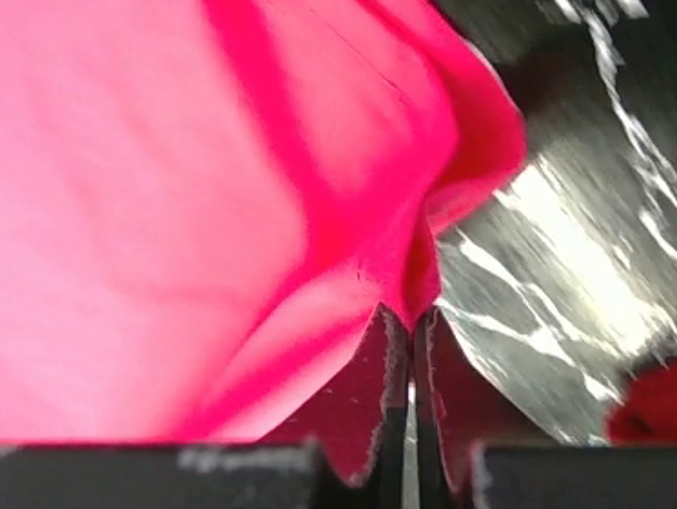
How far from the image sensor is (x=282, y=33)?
0.19 meters

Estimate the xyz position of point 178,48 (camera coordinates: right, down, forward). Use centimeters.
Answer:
(-4.6, -6.0, 21.2)

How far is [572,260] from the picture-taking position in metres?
0.19

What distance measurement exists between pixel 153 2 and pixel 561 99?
0.12 m

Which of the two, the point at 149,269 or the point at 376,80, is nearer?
the point at 376,80

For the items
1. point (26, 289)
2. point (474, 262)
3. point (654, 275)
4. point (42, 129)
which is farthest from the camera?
point (26, 289)

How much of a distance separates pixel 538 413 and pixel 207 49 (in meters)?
0.15

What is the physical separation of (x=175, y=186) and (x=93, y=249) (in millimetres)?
59

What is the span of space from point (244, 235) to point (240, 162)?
0.090 feet

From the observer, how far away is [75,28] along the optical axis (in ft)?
0.74

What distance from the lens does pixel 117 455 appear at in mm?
36

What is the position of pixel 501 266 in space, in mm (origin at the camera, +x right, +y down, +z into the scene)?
(47, 3, 200)

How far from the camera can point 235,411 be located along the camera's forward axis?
0.952ft

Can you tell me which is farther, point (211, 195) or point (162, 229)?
point (162, 229)

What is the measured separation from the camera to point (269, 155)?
8.53 inches

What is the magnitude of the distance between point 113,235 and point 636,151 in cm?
19.0

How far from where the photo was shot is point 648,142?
0.16m

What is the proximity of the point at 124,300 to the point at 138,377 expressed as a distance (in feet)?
0.14

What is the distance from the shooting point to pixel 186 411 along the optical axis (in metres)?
0.31

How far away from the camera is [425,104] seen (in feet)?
0.60

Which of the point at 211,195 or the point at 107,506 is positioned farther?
the point at 211,195

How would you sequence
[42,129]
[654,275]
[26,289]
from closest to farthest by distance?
1. [654,275]
2. [42,129]
3. [26,289]

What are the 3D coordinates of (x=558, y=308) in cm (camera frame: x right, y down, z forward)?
(6.3, 1.5, 19.9)
